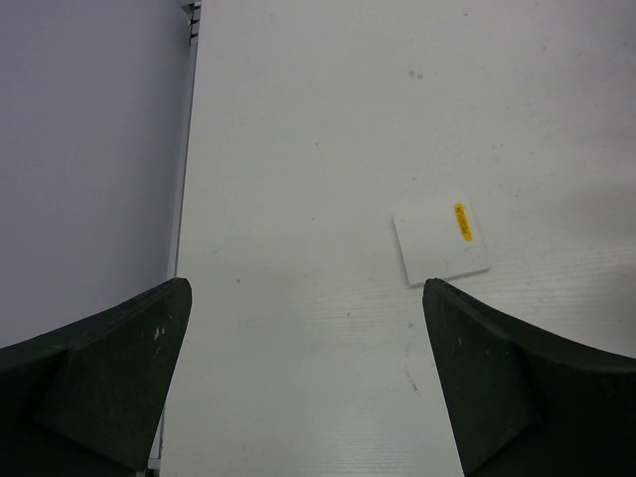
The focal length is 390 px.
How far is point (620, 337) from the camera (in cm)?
31.6
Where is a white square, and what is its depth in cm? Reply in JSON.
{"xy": [438, 233], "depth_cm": 37.1}
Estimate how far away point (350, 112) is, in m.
0.450
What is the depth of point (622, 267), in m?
0.329
